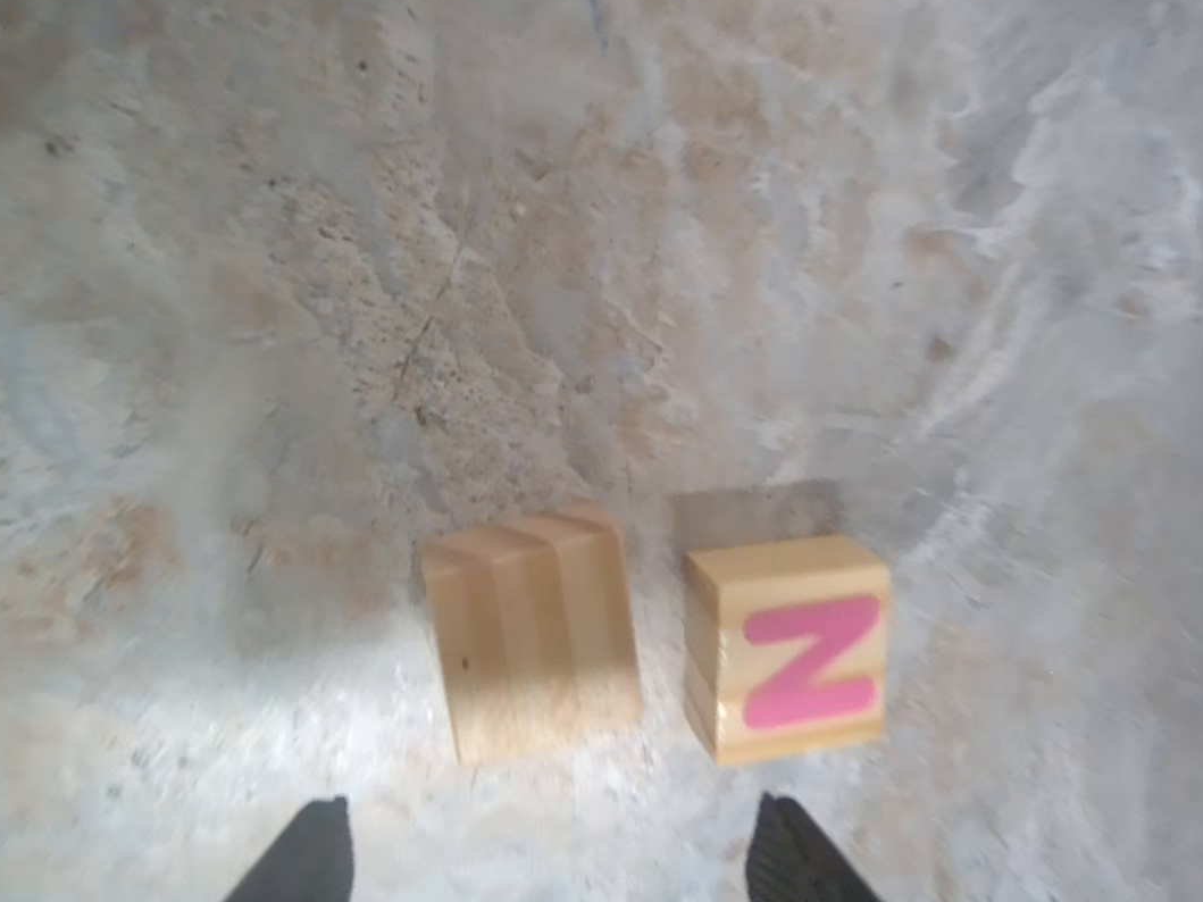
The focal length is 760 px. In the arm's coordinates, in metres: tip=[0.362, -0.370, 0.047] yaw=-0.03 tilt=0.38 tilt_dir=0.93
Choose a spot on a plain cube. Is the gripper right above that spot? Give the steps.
Plain cube: at (536, 631)
Spot straight below the gripper: (515, 740)
Gap right in the picture ~ 0.003 m
Gap up in the picture ~ 0.016 m
Picture right, in the arm's axes = (cos(yaw), sin(yaw)) = (cos(-0.03), sin(-0.03)) = (1.000, -0.030)
Picture up, in the arm's axes = (-sin(yaw), cos(yaw)) = (0.030, 1.000)
Move = gap right * picture right + gap up * picture up = 0.003 * (1.000, -0.030) + 0.016 * (0.030, 1.000) = (0.003, 0.016) m
Target = tip + move = (0.362, -0.370) + (0.003, 0.016) = (0.365, -0.354) m
Distance to move = sqrt(0.003**2 + 0.016**2) = 0.016 m
Lined up (within 0.02 m)? 0.016 < 0.02, so yes
